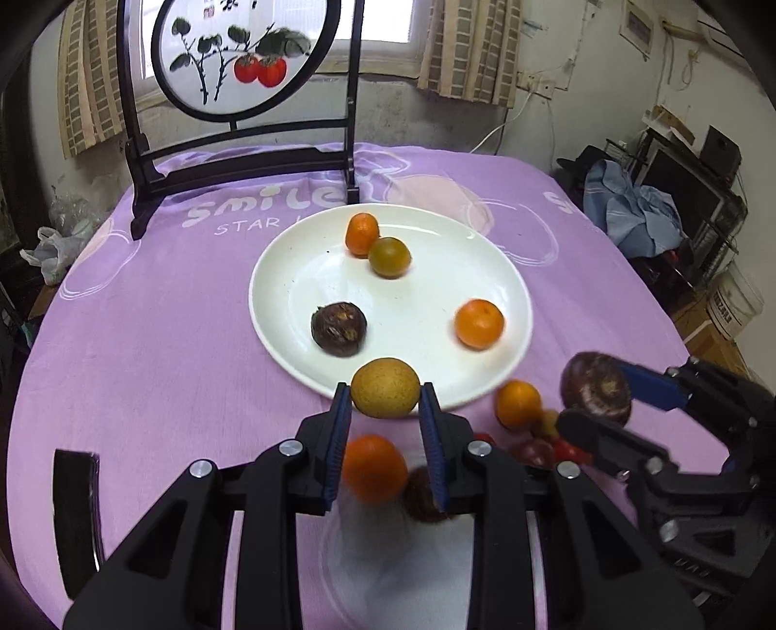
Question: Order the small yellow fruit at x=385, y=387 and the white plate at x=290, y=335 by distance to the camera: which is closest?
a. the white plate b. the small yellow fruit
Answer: b.

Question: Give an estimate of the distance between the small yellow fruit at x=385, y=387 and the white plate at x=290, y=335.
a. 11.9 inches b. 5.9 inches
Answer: b.

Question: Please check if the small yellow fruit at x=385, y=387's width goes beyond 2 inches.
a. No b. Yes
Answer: a.

